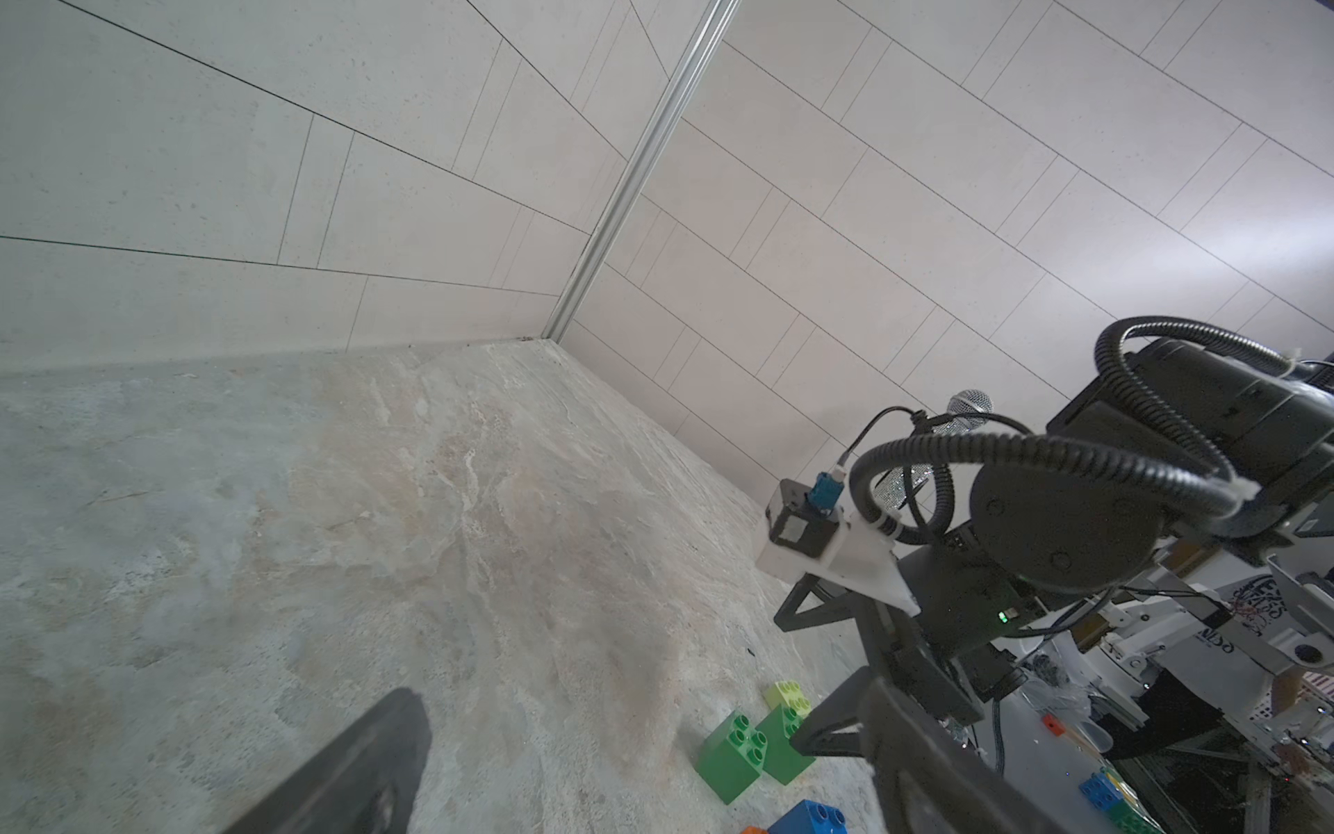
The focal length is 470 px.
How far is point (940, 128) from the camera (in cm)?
69.6
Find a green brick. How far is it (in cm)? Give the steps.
Location: (729, 762)
Endpoints: (706, 782), (758, 732)
Span in pixels = √((758 - 706)² + (782 - 732)²) = 72 px
Real span ≈ 4.9 cm
Depth = focal length · real span / span in pixels = 470 · 4.9 / 72 = 32.0 cm
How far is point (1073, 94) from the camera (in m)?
0.65
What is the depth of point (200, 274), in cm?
35.0
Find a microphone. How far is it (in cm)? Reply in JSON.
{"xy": [970, 401], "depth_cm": 59.4}
